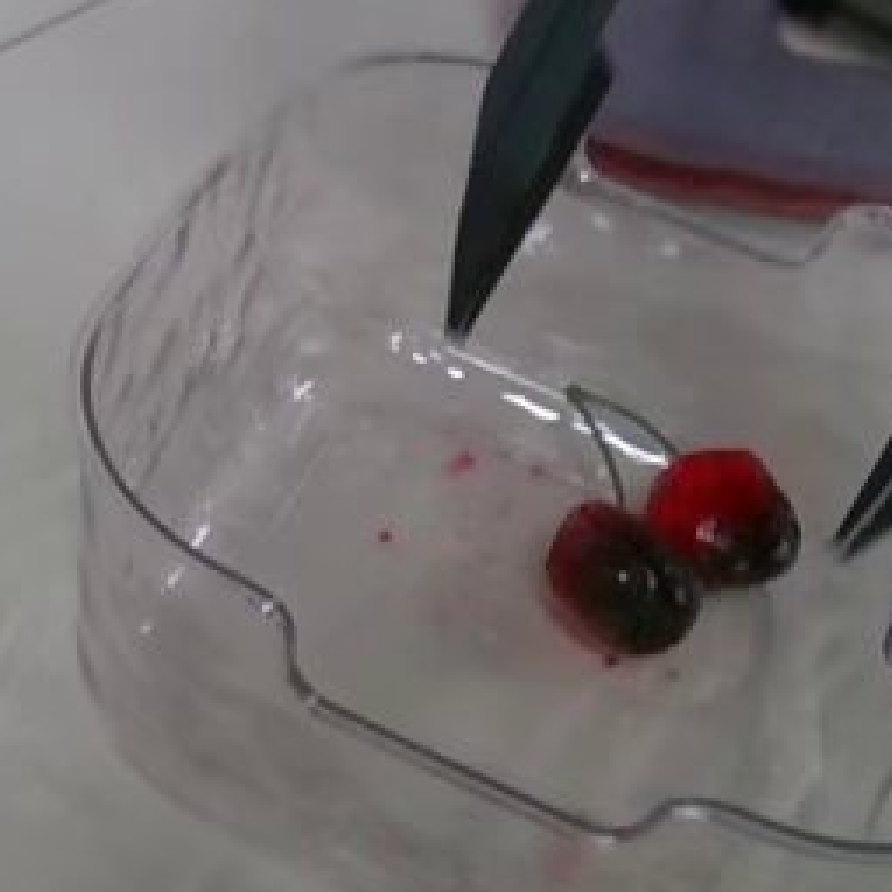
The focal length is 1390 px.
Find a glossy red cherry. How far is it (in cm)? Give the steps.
Pixel: (624, 592)
Opposite edges: (562, 525), (674, 646)
Size in pixels = √((674 − 562)² + (646 − 525)²) = 165 px
True size ≈ 3.1 cm
Distance = focal length × true size ÷ size in pixels = 1390 × 3.1 ÷ 165 = 26.1 cm
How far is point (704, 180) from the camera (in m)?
0.368
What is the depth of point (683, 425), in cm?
32.0
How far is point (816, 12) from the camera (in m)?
0.198
